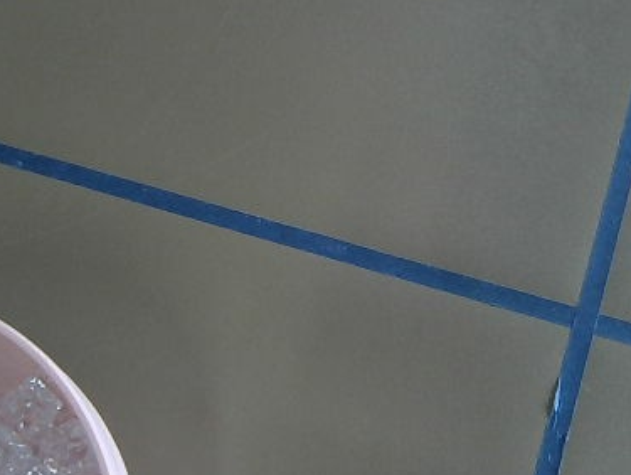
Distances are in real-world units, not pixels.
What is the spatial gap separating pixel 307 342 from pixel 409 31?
168 mm

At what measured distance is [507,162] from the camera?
37.5 cm

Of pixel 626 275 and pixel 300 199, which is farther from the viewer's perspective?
pixel 300 199

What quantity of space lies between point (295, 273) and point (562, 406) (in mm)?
138

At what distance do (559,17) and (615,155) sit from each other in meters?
0.079

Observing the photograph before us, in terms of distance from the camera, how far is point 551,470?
0.333 metres

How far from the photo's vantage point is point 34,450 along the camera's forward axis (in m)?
0.322

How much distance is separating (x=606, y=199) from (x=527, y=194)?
0.037m

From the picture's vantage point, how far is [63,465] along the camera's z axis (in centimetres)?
31.8

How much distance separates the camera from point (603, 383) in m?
0.341

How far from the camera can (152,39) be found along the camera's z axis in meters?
0.418

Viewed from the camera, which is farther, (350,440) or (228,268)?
(228,268)

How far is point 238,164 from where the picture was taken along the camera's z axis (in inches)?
15.45

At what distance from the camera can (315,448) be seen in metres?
0.348

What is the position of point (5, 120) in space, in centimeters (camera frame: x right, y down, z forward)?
(-15.9, -6.0, 41.5)

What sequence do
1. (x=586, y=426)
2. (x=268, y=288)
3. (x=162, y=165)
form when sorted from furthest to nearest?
(x=162, y=165), (x=268, y=288), (x=586, y=426)

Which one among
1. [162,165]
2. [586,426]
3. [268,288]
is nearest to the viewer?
[586,426]

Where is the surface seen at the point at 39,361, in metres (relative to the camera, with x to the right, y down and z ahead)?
(-0.096, 0.043, 0.277)

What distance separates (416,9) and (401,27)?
0.013m

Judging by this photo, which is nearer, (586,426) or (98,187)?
(586,426)

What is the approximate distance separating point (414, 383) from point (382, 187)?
96 millimetres

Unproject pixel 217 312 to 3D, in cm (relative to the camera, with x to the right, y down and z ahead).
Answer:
(-4.6, 3.6, 37.2)

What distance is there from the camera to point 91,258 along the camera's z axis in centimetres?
38.7
